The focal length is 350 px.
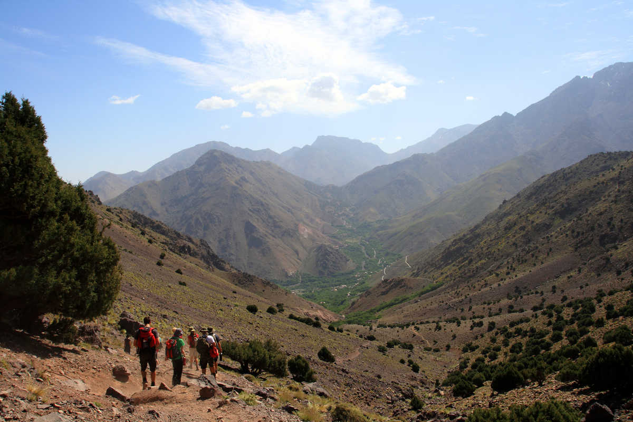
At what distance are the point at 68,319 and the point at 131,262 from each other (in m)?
30.5

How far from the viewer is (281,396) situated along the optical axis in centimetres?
1412

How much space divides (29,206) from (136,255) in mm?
38445

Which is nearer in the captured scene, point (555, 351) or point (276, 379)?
point (276, 379)

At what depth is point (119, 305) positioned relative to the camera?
74.2ft

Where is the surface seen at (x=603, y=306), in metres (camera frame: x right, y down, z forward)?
(26.40, 8.80, 31.88)

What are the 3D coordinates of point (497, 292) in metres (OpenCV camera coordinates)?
(33.47, 15.06, 64.06)

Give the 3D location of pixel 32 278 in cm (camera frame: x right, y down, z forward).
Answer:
(-956, 227, 1169)

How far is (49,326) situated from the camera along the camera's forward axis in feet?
41.9

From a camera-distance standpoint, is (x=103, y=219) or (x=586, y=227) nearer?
(x=103, y=219)

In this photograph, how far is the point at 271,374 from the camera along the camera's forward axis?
19594 mm

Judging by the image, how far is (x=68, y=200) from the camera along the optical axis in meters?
14.1

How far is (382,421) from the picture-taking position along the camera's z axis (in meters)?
16.9

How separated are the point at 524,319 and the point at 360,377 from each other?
28.9 metres

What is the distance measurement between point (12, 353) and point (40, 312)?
7.83ft

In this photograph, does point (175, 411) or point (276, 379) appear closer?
point (175, 411)

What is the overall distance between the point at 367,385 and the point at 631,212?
63472 mm

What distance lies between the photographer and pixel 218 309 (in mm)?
34719

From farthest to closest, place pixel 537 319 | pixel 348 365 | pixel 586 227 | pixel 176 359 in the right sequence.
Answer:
pixel 586 227
pixel 537 319
pixel 348 365
pixel 176 359

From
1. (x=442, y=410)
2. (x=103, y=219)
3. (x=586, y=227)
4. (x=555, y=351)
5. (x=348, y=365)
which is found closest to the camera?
(x=442, y=410)

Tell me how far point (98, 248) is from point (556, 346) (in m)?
31.5

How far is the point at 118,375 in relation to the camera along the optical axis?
39.1 ft

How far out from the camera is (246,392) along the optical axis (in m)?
13.3
